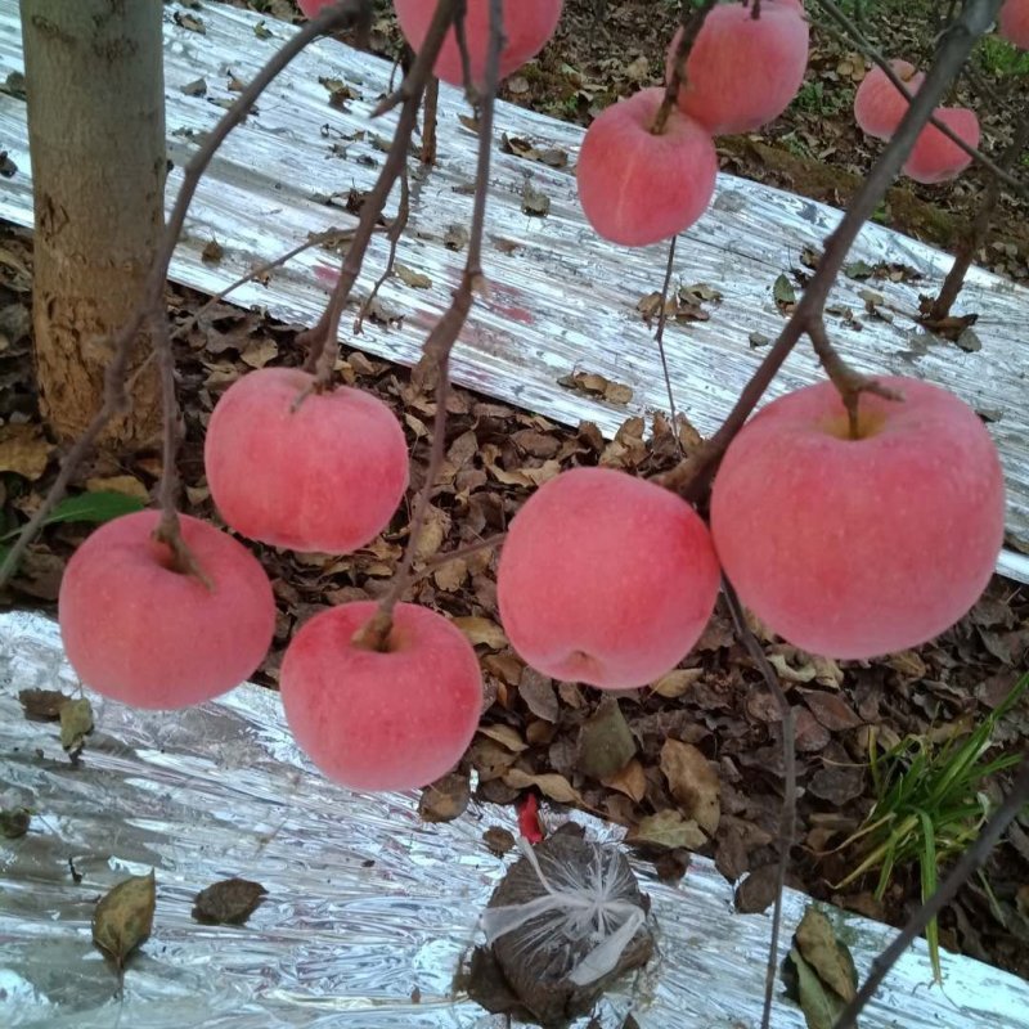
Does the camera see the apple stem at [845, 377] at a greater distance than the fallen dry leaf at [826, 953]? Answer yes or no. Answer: no
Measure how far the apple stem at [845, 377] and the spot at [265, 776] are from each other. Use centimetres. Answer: about 71.1 centimeters
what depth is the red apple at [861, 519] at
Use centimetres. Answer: about 42.3 centimeters
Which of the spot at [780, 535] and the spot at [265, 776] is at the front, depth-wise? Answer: the spot at [780, 535]
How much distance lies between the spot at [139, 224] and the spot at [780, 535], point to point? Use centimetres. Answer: about 78.8 centimeters
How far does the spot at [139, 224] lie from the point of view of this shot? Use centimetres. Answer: about 109.7 centimeters
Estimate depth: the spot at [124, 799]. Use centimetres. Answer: about 99.9 centimeters
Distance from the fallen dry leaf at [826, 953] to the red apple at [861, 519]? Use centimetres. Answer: about 66.1 centimeters
